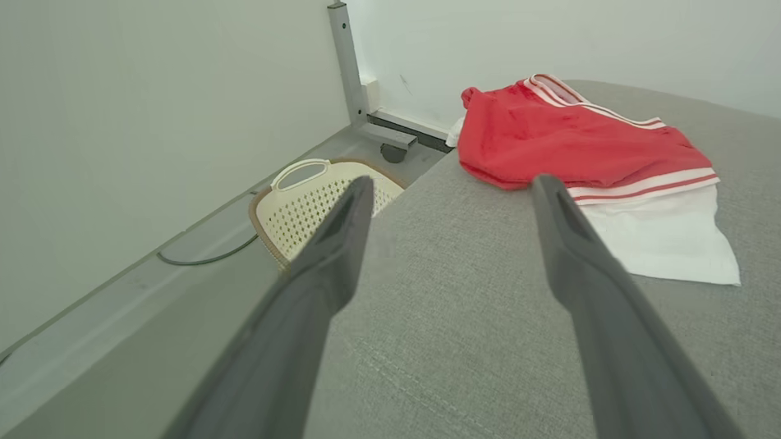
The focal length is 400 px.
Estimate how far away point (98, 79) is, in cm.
57.1
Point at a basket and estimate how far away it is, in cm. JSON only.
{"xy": [289, 209], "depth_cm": 76.8}
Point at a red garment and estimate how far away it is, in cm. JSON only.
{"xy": [537, 131], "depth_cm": 40.0}
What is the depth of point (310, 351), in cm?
7.1
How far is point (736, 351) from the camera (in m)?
0.243
